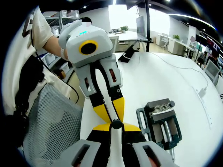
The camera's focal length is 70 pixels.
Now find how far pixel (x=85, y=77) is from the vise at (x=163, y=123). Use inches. 8.8 inches
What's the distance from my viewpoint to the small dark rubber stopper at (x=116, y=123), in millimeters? 117 millimeters
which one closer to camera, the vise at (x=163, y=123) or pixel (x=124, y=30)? the vise at (x=163, y=123)
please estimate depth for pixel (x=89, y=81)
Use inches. 4.9 inches
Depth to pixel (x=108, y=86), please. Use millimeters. 131 millimeters
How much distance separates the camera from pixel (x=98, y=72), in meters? 0.394 meters
